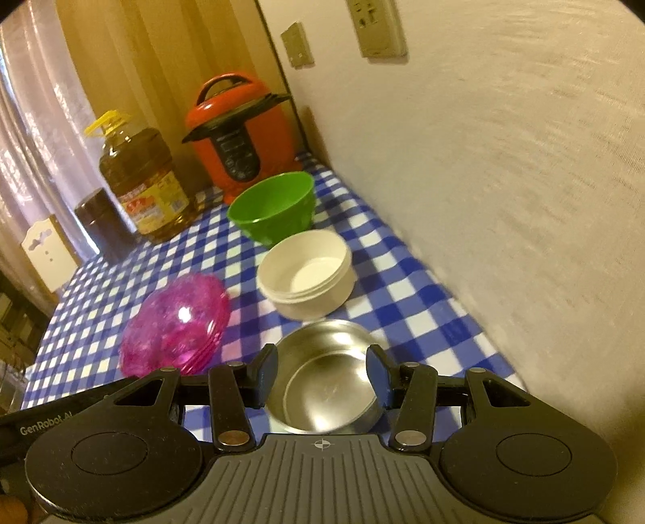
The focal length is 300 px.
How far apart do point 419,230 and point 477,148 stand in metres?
0.176

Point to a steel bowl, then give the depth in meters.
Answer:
[322,383], 0.292 meters

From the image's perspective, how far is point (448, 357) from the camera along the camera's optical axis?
0.268 metres

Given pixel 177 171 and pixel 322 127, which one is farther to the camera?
pixel 177 171

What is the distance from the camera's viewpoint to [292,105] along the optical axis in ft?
2.378

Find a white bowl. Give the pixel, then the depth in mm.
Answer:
(306, 274), 415 mm

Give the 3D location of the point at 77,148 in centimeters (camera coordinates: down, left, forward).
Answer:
(-73.7, 137.9, 116.7)

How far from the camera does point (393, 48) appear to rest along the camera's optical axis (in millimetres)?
199

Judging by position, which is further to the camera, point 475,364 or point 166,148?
point 166,148

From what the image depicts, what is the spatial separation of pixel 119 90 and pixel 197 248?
0.509 m

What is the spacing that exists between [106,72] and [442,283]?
2.960 feet

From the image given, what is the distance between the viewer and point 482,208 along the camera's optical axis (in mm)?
212

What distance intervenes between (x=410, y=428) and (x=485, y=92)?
0.638 feet

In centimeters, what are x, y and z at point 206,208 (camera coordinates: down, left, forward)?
(-17.9, 29.1, 71.5)

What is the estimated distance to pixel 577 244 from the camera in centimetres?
12.6

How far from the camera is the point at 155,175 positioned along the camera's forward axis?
56.9 centimetres

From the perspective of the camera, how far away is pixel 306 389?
0.291 m

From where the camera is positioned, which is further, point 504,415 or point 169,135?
point 169,135

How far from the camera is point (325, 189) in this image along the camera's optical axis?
0.586 m

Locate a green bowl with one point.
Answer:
(274, 205)
